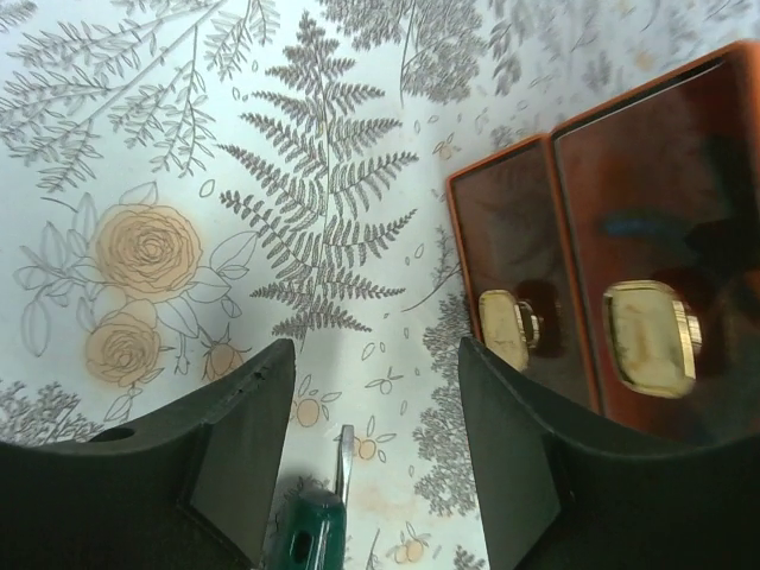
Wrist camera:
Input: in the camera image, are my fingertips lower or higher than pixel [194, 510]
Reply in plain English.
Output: In the camera image, the fingertips appear higher than pixel [194, 510].
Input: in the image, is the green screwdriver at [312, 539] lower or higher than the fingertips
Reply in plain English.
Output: The green screwdriver at [312, 539] is lower in the image.
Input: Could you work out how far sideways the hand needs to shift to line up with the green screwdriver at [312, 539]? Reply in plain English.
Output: The horizontal offset in the image from the tool tip to the green screwdriver at [312, 539] is 2.6 centimetres to the left.
